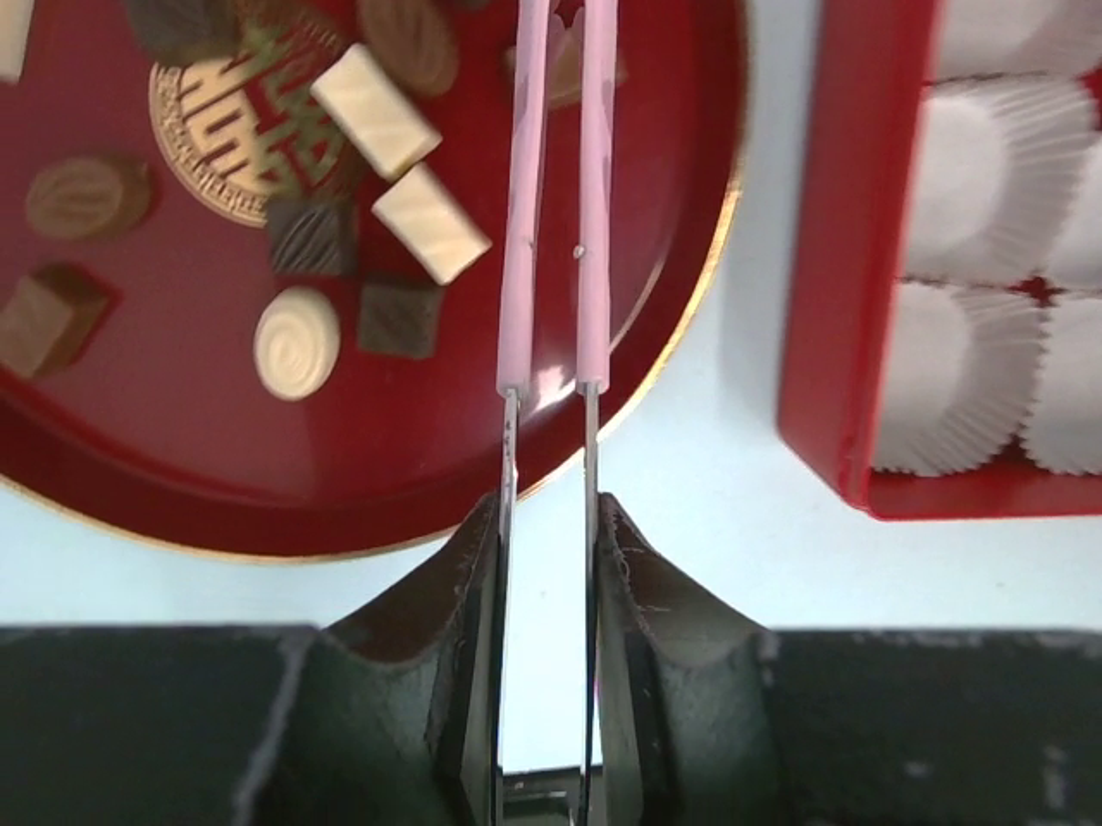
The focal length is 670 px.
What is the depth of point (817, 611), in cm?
29.6
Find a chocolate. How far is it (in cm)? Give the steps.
Position in the image: (55, 308)
Edges: (14, 370), (78, 271)
Size in the image = √((78 − 14)² + (370 − 271)²) = 118 px
Physical size ≈ 3.9 cm
Depth = focal length × physical size / size in the image = 670 × 3.9 / 118 = 22.1 cm
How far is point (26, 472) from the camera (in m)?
0.229
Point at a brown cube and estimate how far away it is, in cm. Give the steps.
Position in the image: (400, 314)
Edges: (361, 314), (438, 323)
Size in the image = √((438 − 361)² + (323 − 314)²) = 78 px
Physical size ≈ 2.5 cm
Depth = focal length × physical size / size in the image = 670 × 2.5 / 78 = 21.5 cm
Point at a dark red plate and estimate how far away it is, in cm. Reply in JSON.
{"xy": [159, 439], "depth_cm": 25.0}
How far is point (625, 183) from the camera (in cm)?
22.7
